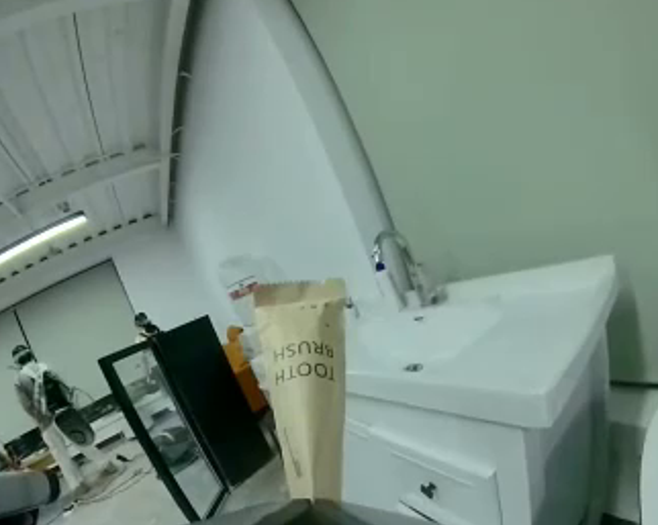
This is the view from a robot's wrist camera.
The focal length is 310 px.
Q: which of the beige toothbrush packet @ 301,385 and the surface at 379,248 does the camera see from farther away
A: The surface at 379,248
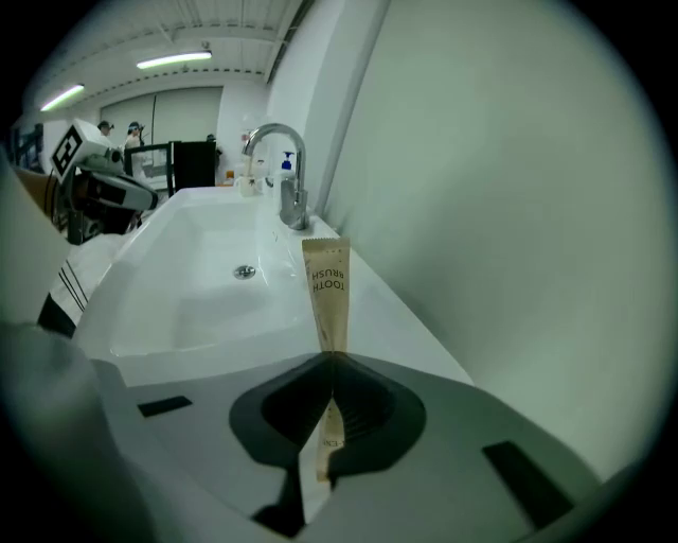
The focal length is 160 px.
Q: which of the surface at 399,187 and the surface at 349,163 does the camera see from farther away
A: The surface at 349,163
